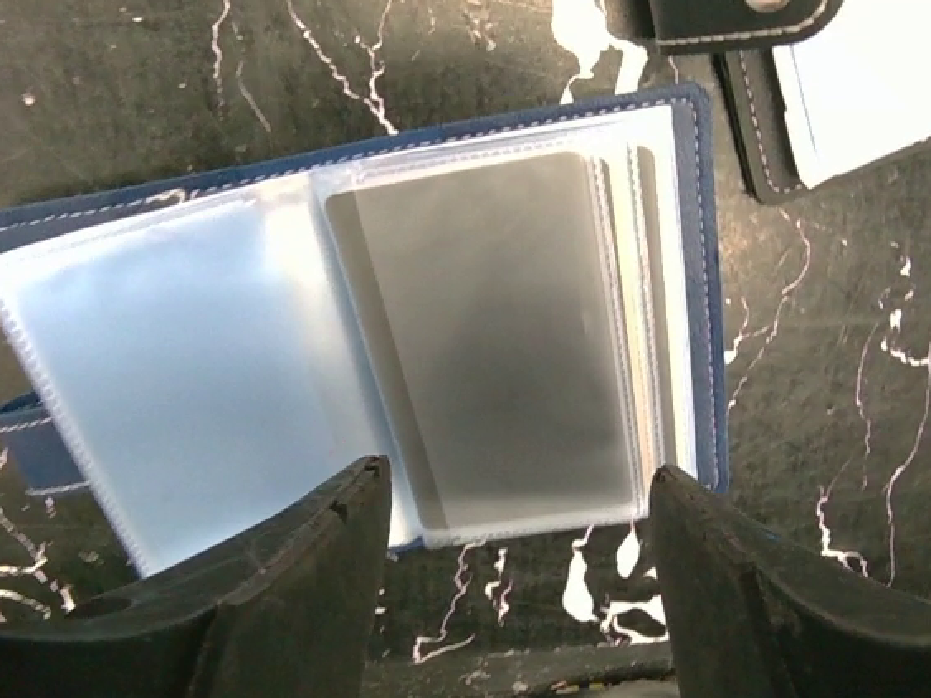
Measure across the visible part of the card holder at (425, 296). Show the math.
Physical size ≈ 16.3 cm
Opposite edges: (16, 398), (718, 294)
Apparent size = √((718 − 16)² + (398 − 294)²) = 710 px
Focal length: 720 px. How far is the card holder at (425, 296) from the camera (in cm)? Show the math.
Distance from the camera = focal length × physical size / apparent size = 720 × 16.3 / 710 = 16.5 cm
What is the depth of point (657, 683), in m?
0.241
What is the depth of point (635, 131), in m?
0.142
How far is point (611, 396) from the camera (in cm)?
16.5
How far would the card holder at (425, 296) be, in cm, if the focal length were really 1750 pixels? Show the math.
Distance from the camera = focal length × physical size / apparent size = 1750 × 16.3 / 710 = 40.2 cm
